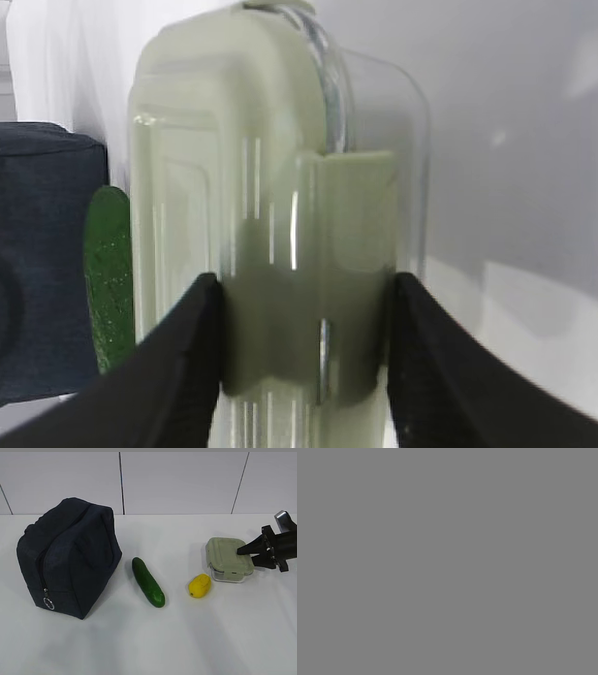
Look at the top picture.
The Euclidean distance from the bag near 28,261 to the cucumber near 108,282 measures 11 cm.
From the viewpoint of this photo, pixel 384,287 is 11 cm away.
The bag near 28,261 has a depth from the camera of 41 cm.
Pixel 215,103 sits 10 cm from the camera.
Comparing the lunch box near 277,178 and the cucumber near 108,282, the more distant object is the cucumber.
